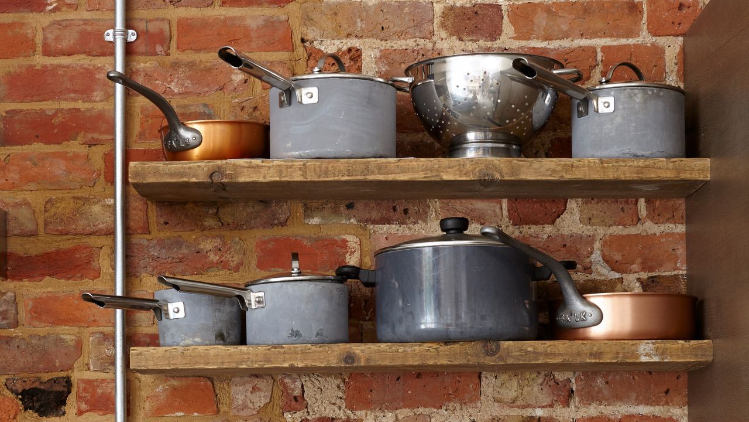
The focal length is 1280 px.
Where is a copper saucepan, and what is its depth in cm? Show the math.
Position in the image: (202, 132)
Endpoints: (106, 77), (267, 156)
Apparent span = sqrt((267 - 106)**2 + (156 - 77)**2) = 179 px
True span ~ 27.1 cm
Distance = focal length * true span / apparent span = 1280 * 27.1 / 179 = 193.8 cm
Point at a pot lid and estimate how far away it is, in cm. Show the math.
Position in the image: (446, 238)
Endpoints: (374, 253), (506, 245)
Apparent span = sqrt((506 - 374)**2 + (253 - 245)**2) = 132 px
True span ~ 19.4 cm
Distance = focal length * true span / apparent span = 1280 * 19.4 / 132 = 188.1 cm
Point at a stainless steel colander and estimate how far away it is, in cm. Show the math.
Position in the image: (482, 102)
Endpoints: (391, 80), (554, 104)
Apparent span = sqrt((554 - 391)**2 + (104 - 80)**2) = 165 px
True span ~ 24.8 cm
Distance = focal length * true span / apparent span = 1280 * 24.8 / 165 = 192.4 cm
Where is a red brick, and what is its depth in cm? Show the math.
Position in the image: (411, 390)
Endpoints: (345, 392), (480, 387)
Apparent span = sqrt((480 - 345)**2 + (392 - 387)**2) = 135 px
True span ~ 21.9 cm
Distance = focal length * true span / apparent span = 1280 * 21.9 / 135 = 207.6 cm
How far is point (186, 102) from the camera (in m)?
2.125
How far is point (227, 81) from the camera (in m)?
2.129
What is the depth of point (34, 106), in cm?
212.2
